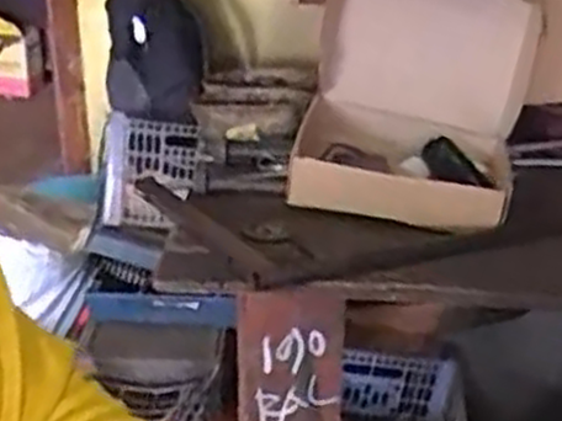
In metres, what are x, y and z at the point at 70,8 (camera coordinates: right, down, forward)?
(-0.452, -0.440, 2.061)

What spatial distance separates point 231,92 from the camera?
61.06 inches

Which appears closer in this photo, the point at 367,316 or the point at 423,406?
the point at 423,406

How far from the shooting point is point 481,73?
4.088 feet

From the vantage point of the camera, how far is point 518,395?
1781mm

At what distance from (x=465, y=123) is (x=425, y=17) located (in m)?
0.16

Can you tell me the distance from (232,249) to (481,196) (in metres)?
0.31

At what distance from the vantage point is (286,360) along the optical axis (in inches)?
42.11

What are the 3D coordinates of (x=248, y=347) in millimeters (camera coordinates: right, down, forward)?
(-40, 173, 1178)

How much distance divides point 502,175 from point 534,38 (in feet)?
0.61

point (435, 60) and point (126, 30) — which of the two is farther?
point (126, 30)

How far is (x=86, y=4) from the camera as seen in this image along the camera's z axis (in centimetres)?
199.3

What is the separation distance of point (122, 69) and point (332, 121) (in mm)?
639

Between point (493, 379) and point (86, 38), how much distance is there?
1111mm

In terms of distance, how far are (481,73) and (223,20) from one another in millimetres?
975

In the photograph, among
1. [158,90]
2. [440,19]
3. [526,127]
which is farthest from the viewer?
[158,90]

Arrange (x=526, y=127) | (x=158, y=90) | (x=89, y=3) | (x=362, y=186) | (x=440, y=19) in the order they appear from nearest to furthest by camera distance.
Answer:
1. (x=362, y=186)
2. (x=440, y=19)
3. (x=526, y=127)
4. (x=158, y=90)
5. (x=89, y=3)

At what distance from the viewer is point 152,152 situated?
5.318 feet

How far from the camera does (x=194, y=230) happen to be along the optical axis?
107.2 cm

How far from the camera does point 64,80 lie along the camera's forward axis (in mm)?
2171

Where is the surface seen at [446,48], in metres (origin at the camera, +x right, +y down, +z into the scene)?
(0.226, -0.221, 1.248)

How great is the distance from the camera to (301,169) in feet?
3.70

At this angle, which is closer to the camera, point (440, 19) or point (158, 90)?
point (440, 19)
